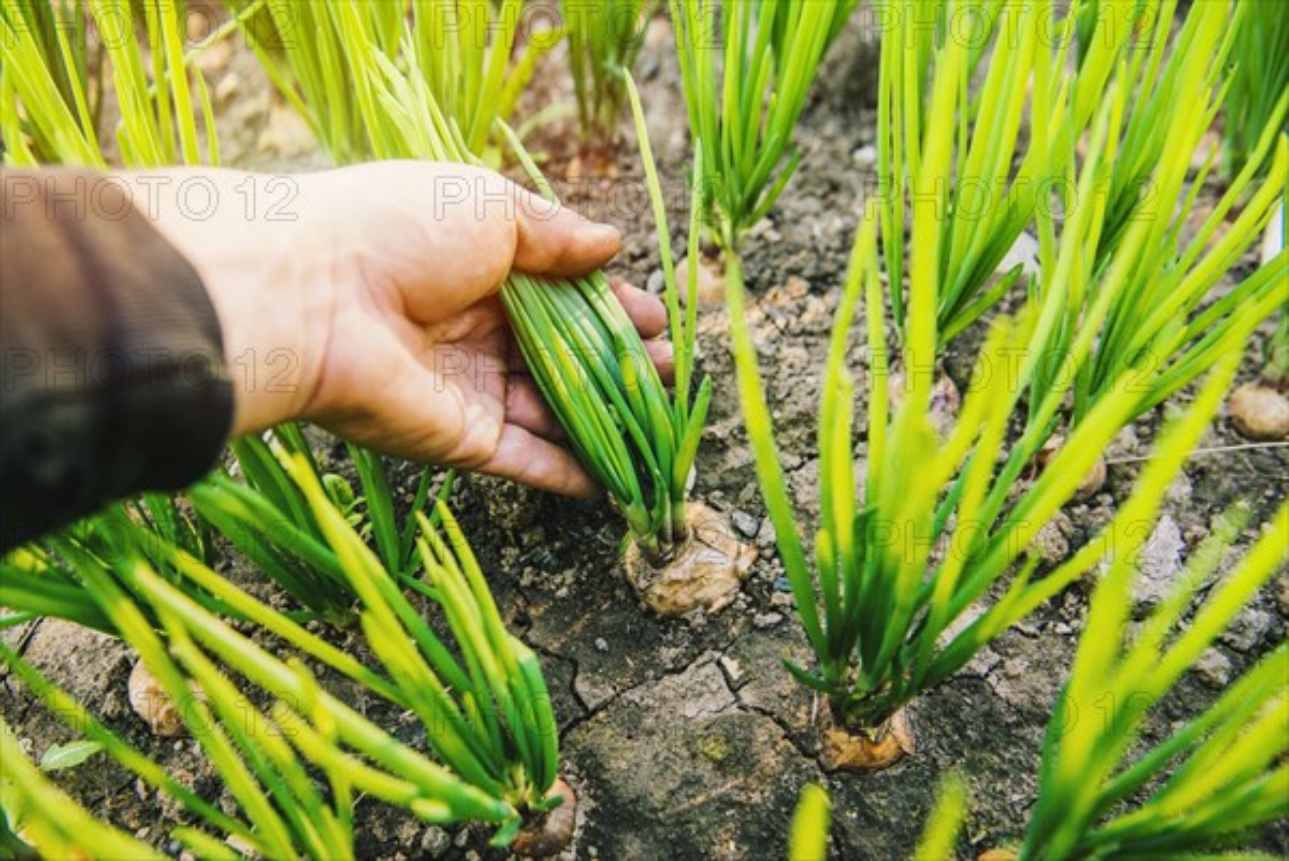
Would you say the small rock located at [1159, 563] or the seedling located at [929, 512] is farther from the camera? The small rock
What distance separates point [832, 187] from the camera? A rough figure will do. ~61 cm
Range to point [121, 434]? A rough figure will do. ~36 cm
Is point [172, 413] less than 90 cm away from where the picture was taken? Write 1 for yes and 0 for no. 1
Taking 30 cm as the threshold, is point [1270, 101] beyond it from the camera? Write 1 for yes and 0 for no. 1
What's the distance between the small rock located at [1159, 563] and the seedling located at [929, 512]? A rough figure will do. ~17 cm
